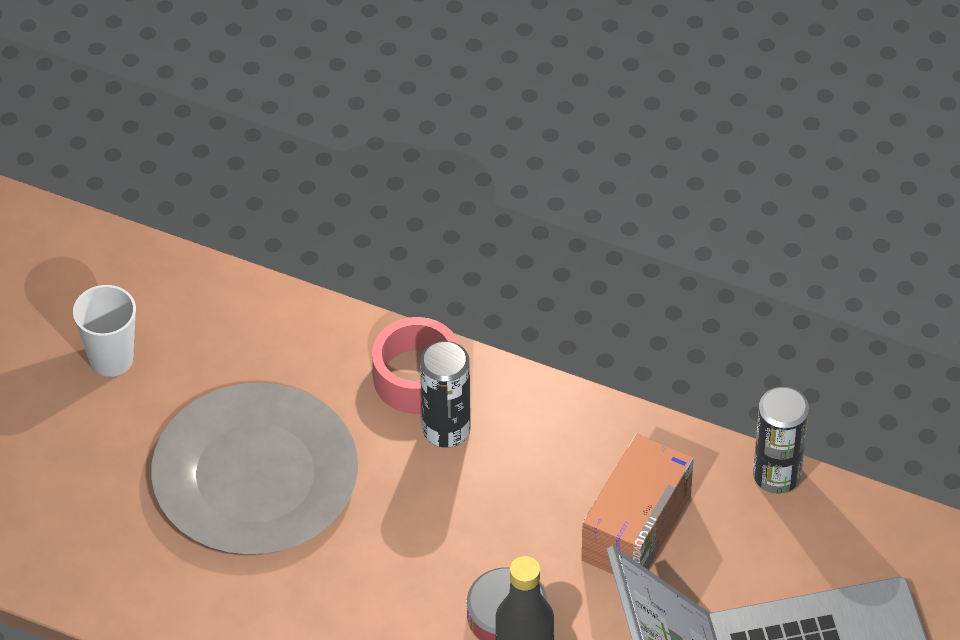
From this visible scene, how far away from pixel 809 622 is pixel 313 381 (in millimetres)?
623

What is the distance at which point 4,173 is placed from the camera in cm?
557.4

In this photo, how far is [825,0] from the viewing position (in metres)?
5.760

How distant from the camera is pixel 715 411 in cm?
531.7

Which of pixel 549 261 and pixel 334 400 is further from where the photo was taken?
pixel 549 261

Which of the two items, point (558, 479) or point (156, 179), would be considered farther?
point (156, 179)

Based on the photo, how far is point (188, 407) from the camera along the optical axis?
421.2 centimetres

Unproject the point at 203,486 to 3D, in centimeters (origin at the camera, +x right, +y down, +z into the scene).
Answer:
(-30.1, 18.1, 416.4)

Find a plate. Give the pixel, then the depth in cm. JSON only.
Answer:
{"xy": [254, 468], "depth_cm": 417.7}

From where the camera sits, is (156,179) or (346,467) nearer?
(346,467)

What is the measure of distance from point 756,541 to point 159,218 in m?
1.640

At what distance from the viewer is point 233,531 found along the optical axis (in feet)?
13.522

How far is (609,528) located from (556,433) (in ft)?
0.648

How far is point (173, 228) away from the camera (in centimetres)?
551.2

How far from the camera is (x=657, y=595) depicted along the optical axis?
394.6 cm

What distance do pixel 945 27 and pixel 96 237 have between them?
180.0cm

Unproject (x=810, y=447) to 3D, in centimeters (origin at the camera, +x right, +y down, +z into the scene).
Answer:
(45.5, 17.6, 528.0)

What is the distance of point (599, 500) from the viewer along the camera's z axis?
406.3 centimetres
